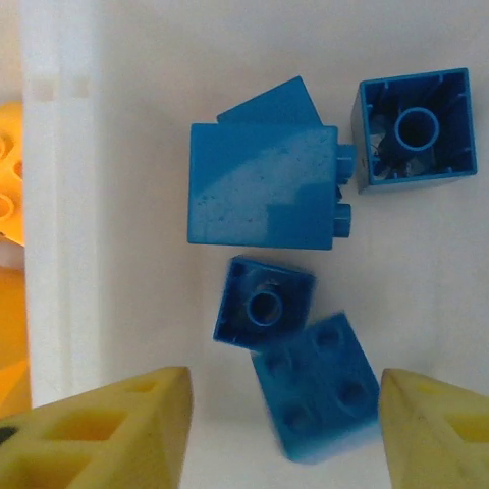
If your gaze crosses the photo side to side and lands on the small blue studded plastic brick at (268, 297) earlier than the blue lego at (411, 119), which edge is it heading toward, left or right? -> right
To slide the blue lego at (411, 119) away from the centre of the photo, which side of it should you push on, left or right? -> left
